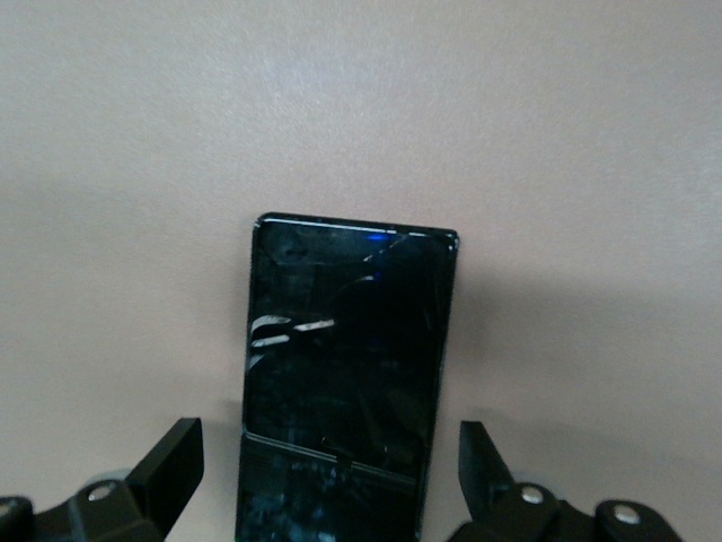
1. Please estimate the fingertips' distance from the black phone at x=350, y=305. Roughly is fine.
Something like 5 centimeters.
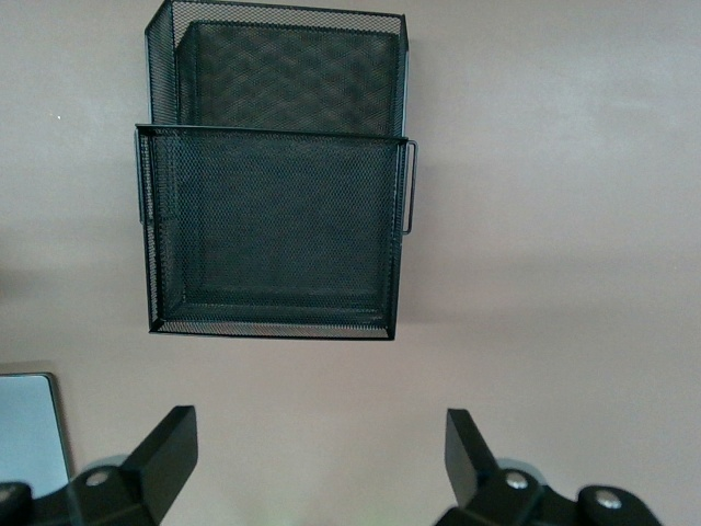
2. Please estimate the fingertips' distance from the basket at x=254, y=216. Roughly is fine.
Something like 40 centimeters.
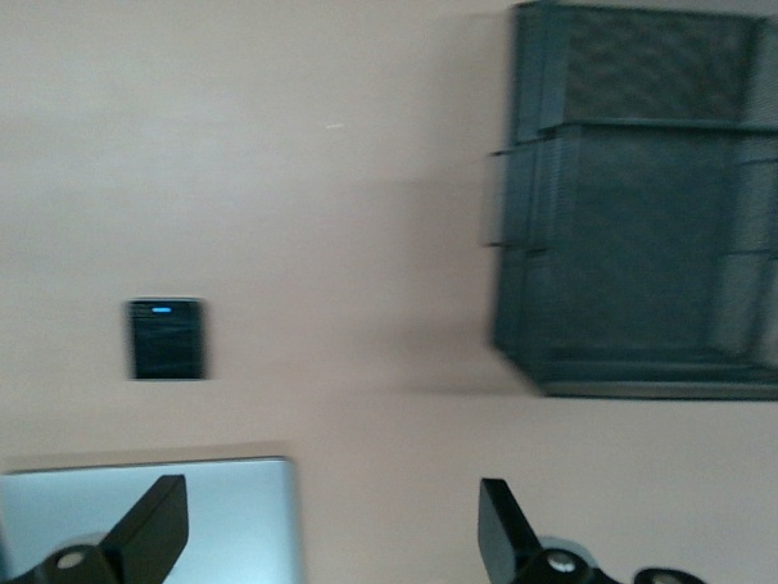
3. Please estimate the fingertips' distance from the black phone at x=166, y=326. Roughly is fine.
Something like 39 centimeters.
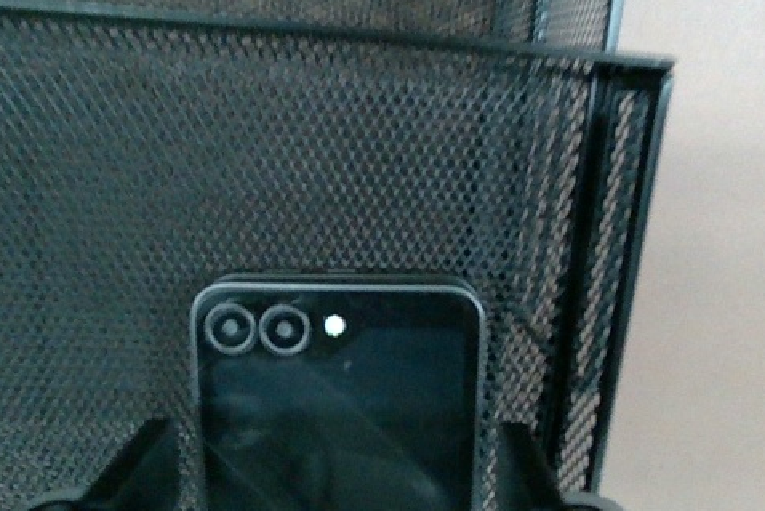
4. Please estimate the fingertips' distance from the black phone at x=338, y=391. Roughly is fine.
Something like 2 centimeters.
